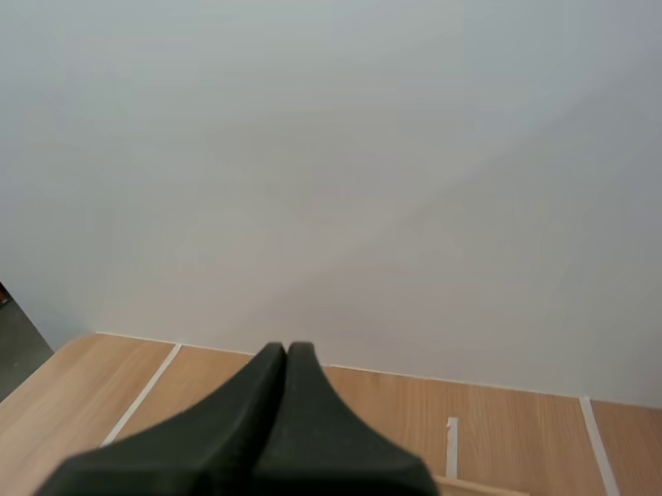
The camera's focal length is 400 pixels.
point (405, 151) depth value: 39.3 centimetres.
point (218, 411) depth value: 7.2 centimetres.
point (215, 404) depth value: 7.5 centimetres.
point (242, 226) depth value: 50.0 centimetres.
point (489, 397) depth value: 53.4 centimetres.
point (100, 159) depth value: 49.4 centimetres.
